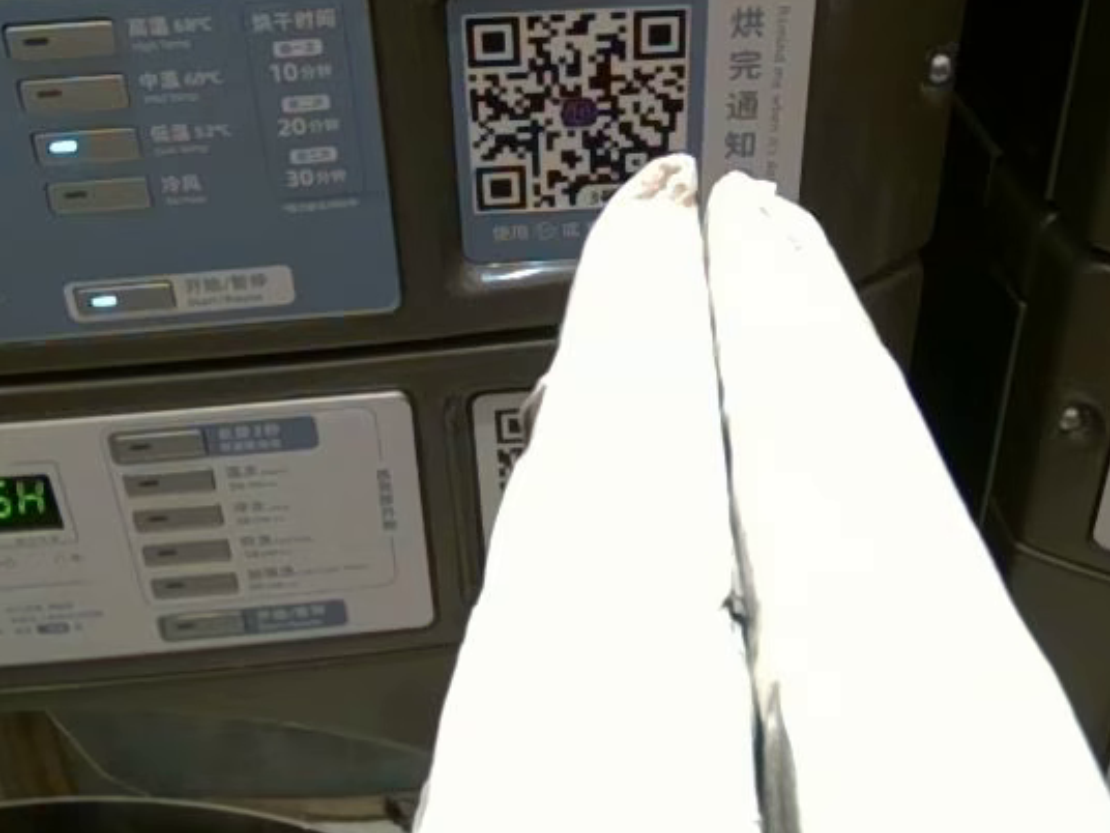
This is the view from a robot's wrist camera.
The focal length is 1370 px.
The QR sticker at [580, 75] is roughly 62mm across.
